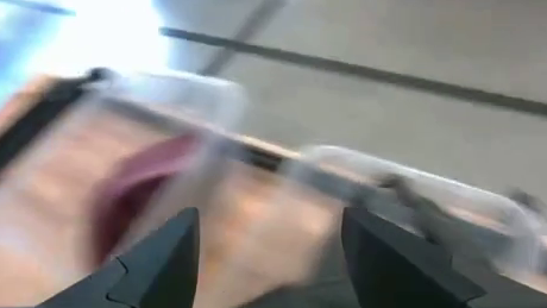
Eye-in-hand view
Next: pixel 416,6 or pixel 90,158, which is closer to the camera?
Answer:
Pixel 90,158 is closer to the camera.
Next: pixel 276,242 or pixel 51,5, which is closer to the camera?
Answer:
Pixel 276,242 is closer to the camera.
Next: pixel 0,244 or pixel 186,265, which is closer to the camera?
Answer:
Pixel 186,265 is closer to the camera.
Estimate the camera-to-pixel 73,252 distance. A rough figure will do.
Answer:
It's roughly 49 cm from the lens.
